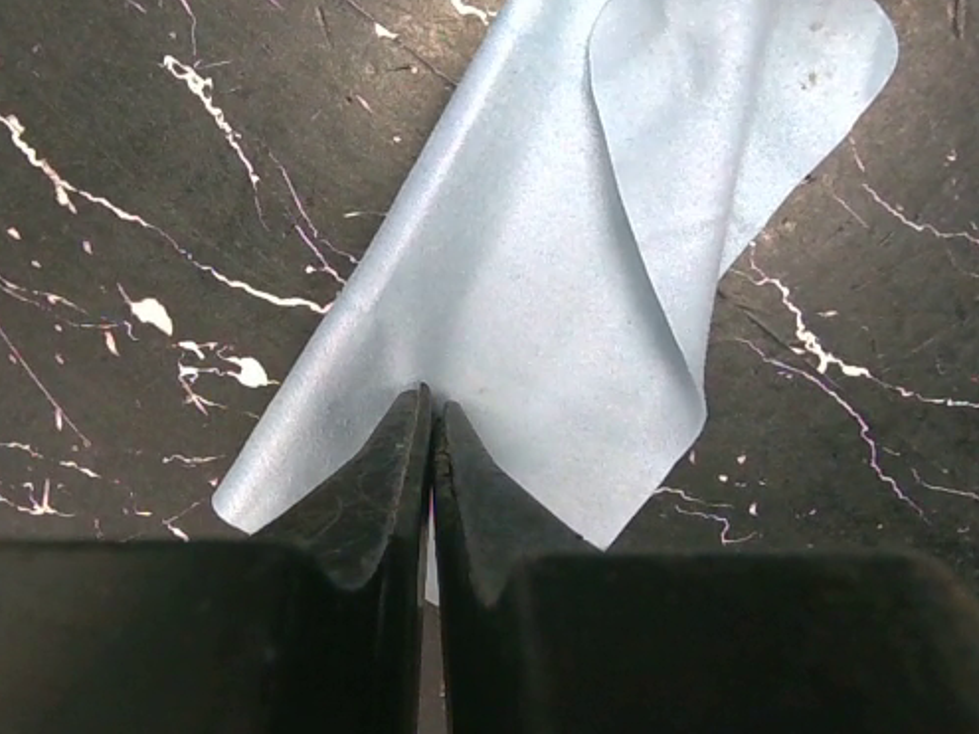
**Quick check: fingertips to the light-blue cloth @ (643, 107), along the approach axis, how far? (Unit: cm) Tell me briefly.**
3.1 centimeters ahead.

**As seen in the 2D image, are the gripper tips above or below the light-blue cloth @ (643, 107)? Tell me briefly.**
In the 2D image, the gripper tips are below the light-blue cloth @ (643, 107).

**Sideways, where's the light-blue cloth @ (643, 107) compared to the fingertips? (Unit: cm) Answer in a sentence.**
I'd say 3.7 centimeters right.

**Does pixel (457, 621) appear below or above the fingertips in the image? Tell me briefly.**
In the image, pixel (457, 621) is below the fingertips.

